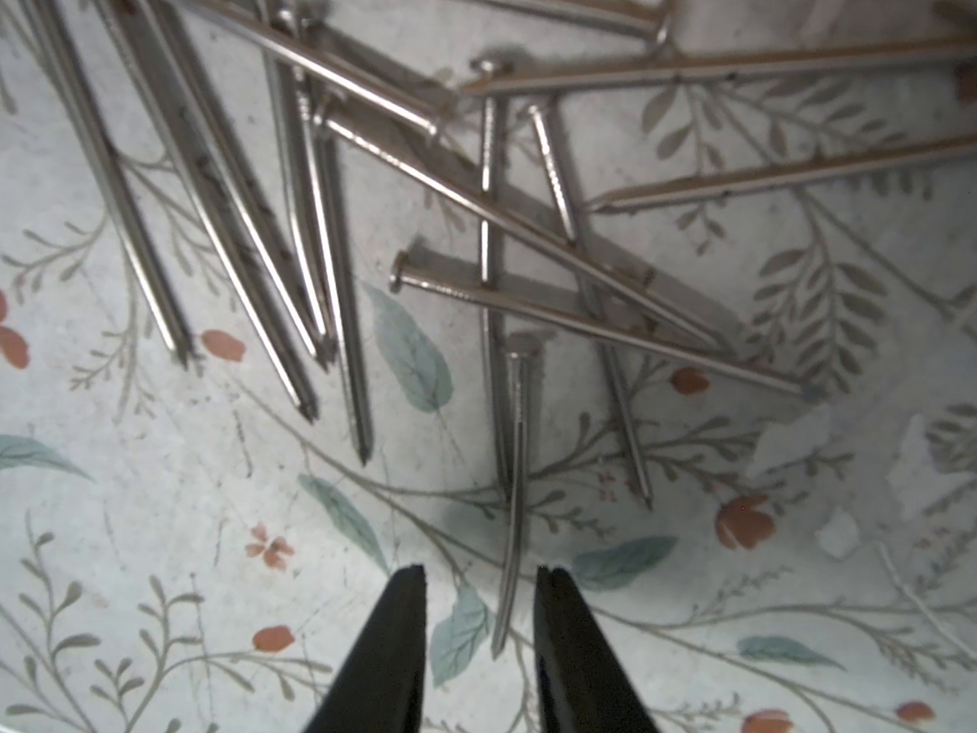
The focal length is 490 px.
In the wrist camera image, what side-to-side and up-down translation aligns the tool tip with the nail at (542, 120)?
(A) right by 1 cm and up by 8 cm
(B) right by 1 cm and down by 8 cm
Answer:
A
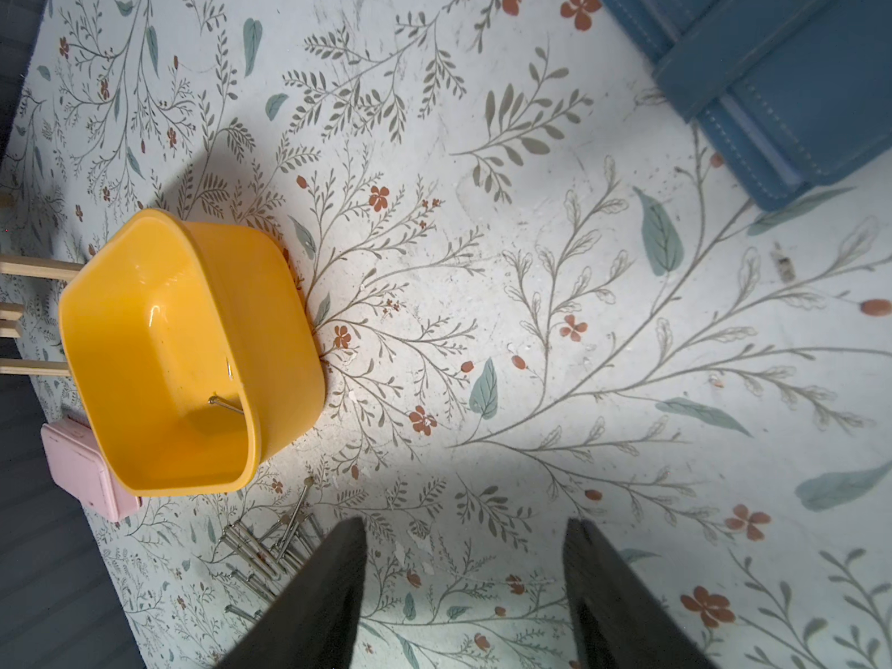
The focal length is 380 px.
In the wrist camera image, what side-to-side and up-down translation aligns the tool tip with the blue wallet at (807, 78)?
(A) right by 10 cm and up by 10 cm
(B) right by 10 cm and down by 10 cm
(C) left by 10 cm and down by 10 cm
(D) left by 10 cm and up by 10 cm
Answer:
A
